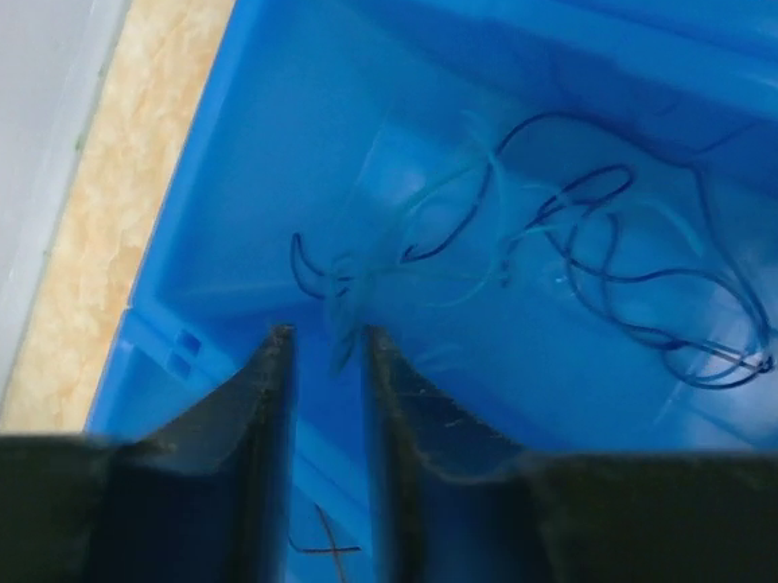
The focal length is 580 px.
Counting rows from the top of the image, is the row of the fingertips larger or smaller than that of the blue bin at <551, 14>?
Larger.
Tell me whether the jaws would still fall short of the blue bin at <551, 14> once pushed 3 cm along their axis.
Yep.
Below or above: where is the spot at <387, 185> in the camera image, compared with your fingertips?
Above.
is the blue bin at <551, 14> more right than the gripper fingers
Yep.
